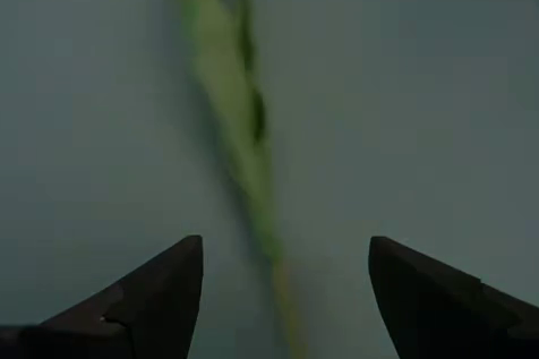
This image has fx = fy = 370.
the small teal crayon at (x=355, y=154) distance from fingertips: not in view
